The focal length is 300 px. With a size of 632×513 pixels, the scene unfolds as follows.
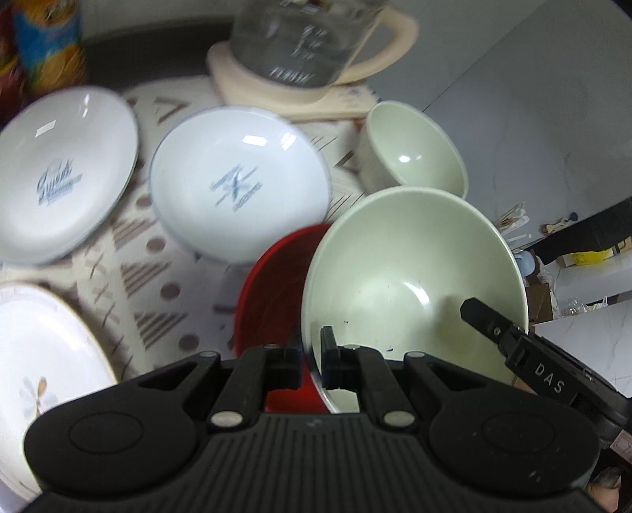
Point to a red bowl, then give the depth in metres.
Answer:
[273, 300], 0.215 metres

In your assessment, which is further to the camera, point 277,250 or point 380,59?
point 380,59

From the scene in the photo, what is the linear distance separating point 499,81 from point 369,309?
0.858 m

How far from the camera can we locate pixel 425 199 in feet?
0.553

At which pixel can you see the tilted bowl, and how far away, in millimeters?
(411, 292), 210 millimeters

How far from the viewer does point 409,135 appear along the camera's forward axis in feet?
1.137

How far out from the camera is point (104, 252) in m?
0.202

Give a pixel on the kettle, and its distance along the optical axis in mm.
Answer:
[308,43], 225 mm

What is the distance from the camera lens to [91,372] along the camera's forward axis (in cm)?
15.9

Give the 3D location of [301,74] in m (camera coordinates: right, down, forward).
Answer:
(-0.013, -0.199, 0.261)

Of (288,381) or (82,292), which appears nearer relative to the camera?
(288,381)

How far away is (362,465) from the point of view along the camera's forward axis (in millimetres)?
45

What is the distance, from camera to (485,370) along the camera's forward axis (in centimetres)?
17.1

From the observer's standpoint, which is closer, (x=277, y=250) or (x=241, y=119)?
(x=277, y=250)

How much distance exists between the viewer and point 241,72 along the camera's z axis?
0.268 m

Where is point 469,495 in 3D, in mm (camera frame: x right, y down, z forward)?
(27, 41, 34)

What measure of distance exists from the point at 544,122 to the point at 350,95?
2.077 ft

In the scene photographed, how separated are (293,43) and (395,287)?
0.242 metres

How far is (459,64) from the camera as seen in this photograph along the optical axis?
24.85 inches

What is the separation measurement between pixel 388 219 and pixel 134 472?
0.176m
